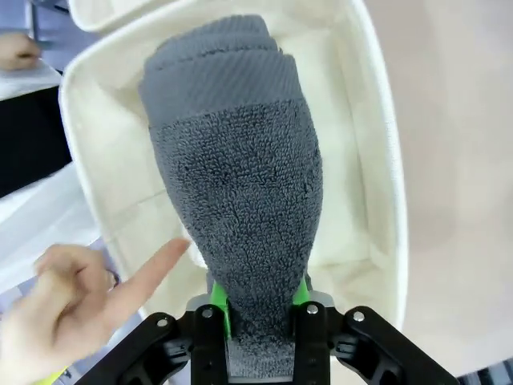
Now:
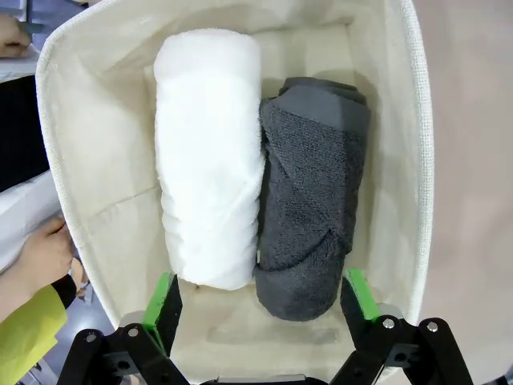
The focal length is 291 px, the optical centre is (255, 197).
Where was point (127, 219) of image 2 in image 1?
[148, 216]
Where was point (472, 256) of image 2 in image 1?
[471, 233]
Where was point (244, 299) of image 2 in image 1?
hidden
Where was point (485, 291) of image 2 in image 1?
[488, 267]
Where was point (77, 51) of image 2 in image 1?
[93, 76]
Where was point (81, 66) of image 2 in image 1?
[97, 88]
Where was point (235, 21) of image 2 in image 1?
hidden
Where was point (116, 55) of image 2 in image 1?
[127, 76]
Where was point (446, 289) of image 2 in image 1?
[449, 266]
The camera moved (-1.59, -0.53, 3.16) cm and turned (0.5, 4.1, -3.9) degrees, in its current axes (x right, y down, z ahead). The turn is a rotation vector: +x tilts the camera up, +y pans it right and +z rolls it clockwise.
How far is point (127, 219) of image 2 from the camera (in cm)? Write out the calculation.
Same point in image 1: (148, 216)
Lens distortion: too large to triangulate
Estimated depth ≈ 23.2 cm
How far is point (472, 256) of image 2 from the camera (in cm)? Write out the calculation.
Same point in image 1: (471, 233)
Lens distortion: too large to triangulate
Estimated depth ≈ 26.8 cm
